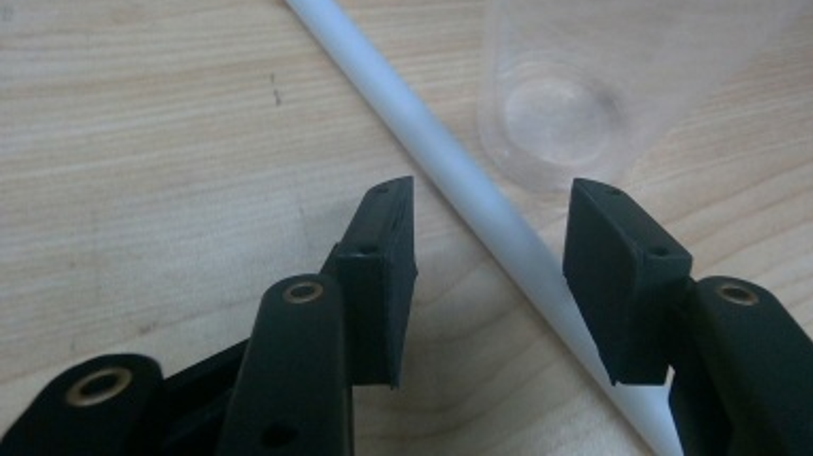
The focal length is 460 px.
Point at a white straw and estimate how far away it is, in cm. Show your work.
Location: (502, 228)
Endpoints: (465, 217), (498, 190)
Apparent size = √((498 - 465)² + (217 - 190)²) = 43 px
Physical size ≈ 1.1 cm
Depth = focal length × physical size / apparent size = 460 × 1.1 / 43 = 11.8 cm
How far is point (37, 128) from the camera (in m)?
0.13
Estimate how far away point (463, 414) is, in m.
0.10
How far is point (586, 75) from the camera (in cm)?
14.9
